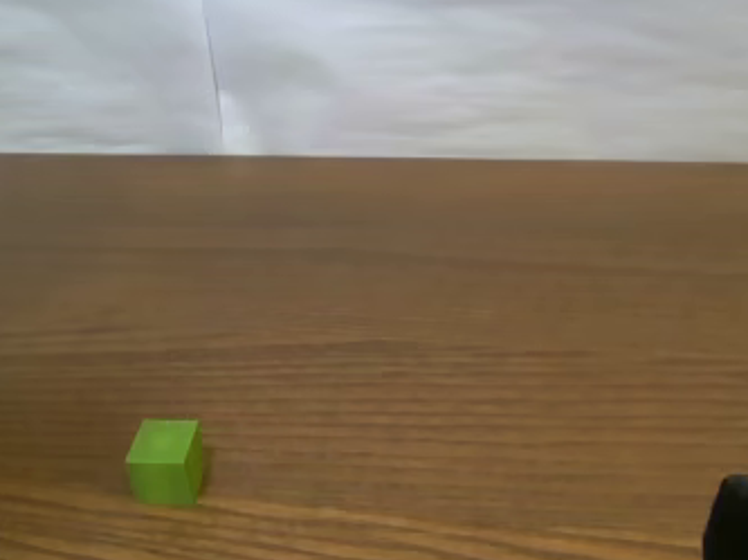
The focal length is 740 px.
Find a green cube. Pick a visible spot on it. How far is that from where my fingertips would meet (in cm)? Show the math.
Where the fingertips would meet: at (345, 513), depth ≈ 9.9 cm
Green cube: at (165, 459), depth ≈ 32.1 cm
Ahead = object depth - fingertip depth = 32.1 - 9.9 = 22.2 cm
Right of the fingertips ≈ -7.8 cm
Down from the fingertips ≈ 4.5 cm
Total distance = sqrt(ahead^2 + right^2 + down^2) = sqrt(22.2^2 + (-7.8)^2 + 4.5^2) = 24.0 cm
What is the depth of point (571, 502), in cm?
31.8
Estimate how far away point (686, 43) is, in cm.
56.1
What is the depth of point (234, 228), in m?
0.553
